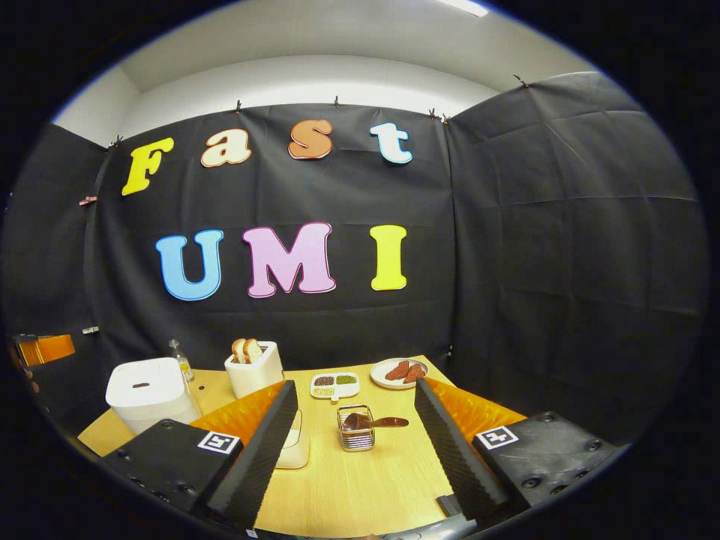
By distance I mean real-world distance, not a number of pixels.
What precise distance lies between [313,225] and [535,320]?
39.20 inches

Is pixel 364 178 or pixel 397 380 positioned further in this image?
pixel 364 178

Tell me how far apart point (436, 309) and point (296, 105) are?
4.457ft

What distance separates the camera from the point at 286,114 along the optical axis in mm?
894

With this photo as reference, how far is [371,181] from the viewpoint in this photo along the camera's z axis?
1.03 metres

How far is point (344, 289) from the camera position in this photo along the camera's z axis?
0.97 m

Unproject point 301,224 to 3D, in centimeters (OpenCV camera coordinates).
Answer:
(-23.6, -20.9, 93.5)

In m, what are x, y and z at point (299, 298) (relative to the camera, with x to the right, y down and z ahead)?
(-0.239, 0.126, 0.929)

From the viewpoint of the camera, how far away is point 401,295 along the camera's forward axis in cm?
104.0

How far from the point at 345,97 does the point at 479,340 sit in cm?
162.9

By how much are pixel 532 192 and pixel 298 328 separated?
118.1 cm

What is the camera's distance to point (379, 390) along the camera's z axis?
65.5cm

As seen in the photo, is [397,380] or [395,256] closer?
[397,380]

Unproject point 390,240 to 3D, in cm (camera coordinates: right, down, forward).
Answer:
(13.2, -14.6, 103.2)

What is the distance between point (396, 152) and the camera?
107.8 centimetres

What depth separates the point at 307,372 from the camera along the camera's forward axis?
796 mm

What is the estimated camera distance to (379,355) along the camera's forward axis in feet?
3.31

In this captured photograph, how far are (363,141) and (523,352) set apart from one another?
129.6 cm

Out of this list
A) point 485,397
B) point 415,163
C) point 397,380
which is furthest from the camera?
point 415,163

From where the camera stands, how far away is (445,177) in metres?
1.16

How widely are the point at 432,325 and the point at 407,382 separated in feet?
1.56

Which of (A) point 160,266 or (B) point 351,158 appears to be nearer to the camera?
(A) point 160,266

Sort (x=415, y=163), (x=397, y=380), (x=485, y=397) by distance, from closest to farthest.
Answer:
(x=397, y=380) → (x=485, y=397) → (x=415, y=163)
